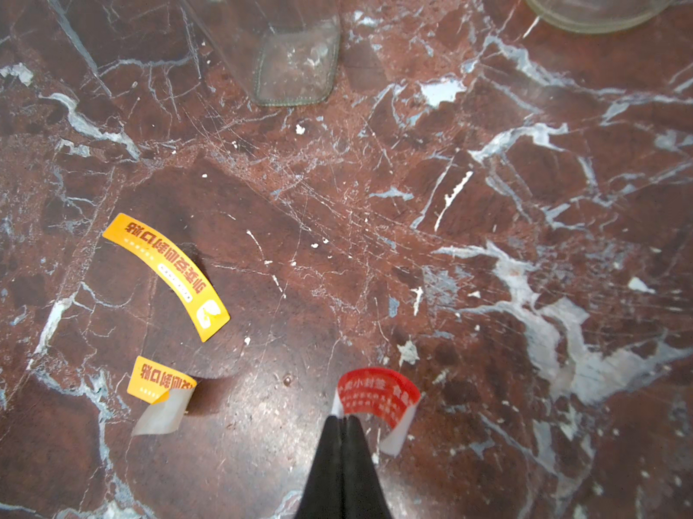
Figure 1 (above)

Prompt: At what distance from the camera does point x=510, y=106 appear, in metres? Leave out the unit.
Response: 0.14

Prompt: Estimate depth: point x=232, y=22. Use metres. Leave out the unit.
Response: 0.20

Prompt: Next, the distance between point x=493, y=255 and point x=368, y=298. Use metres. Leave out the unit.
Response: 0.06

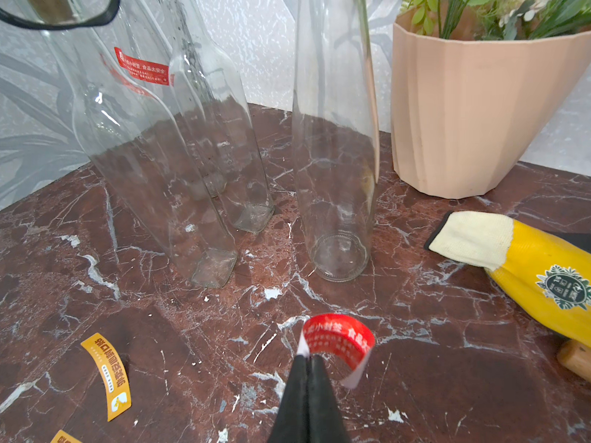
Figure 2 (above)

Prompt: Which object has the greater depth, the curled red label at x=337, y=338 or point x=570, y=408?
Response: point x=570, y=408

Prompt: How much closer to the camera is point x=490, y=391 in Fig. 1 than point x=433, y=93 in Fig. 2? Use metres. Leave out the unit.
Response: 0.13

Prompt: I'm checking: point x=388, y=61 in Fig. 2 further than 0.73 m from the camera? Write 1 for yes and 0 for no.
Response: 0

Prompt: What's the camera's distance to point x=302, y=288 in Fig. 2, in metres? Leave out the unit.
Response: 0.29

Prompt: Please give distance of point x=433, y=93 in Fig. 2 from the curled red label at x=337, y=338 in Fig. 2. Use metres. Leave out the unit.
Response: 0.26

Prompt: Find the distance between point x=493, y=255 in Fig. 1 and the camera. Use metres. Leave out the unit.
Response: 0.13

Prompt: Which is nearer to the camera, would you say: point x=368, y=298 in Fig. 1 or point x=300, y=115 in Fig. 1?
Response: point x=368, y=298 in Fig. 1

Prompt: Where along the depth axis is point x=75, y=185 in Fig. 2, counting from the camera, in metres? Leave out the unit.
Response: 0.51

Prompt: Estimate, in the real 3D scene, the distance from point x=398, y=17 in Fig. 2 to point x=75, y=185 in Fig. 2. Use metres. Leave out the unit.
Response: 0.62

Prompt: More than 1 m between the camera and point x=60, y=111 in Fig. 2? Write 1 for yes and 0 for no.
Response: 0

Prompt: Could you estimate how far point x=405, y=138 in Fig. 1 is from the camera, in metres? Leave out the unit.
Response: 0.15

